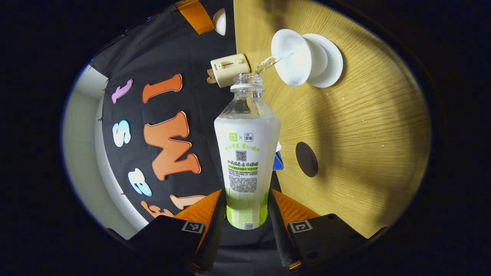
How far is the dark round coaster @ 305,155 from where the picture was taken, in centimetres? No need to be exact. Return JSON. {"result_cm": 28}
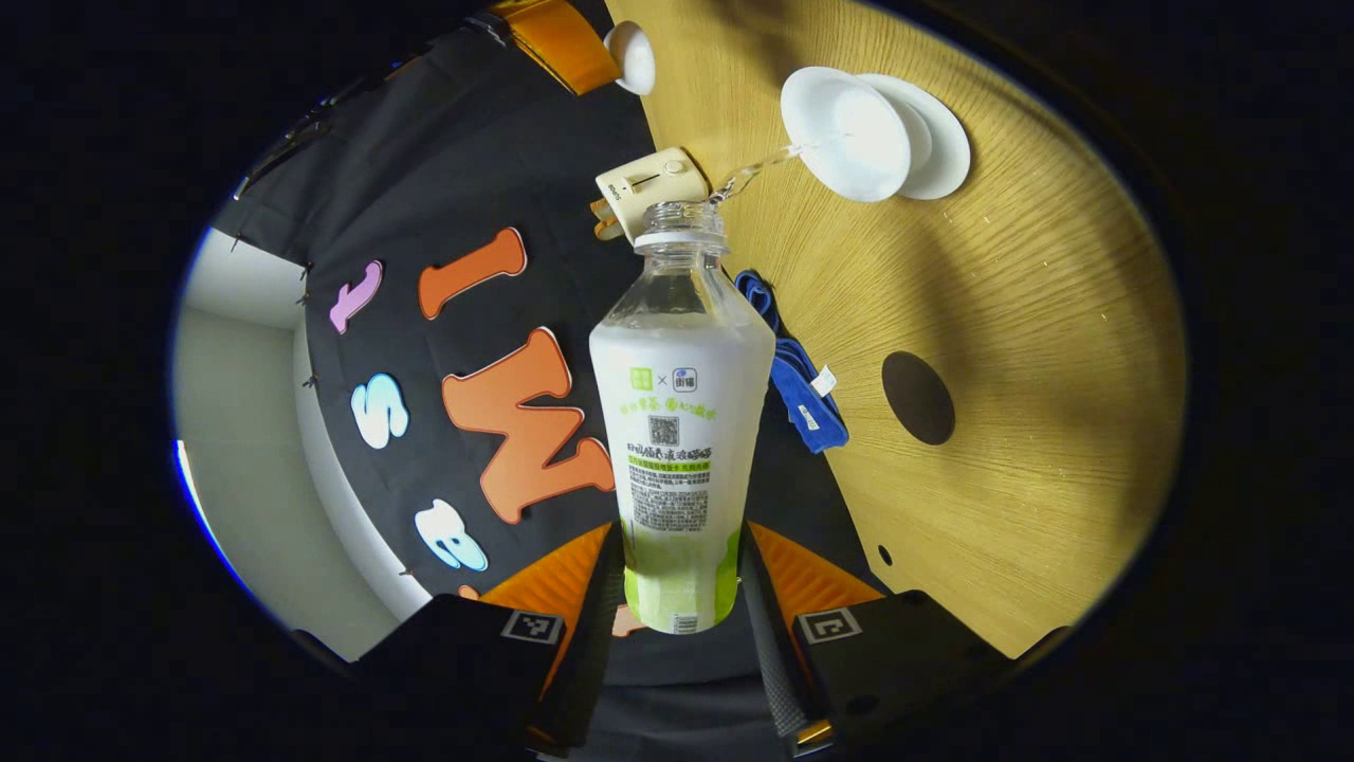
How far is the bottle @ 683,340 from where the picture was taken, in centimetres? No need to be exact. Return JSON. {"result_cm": 9}
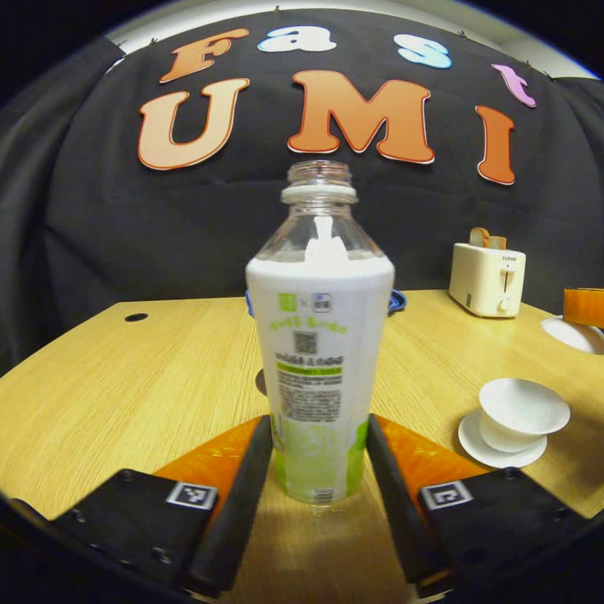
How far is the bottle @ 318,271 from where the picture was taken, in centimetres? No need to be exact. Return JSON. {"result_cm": 8}
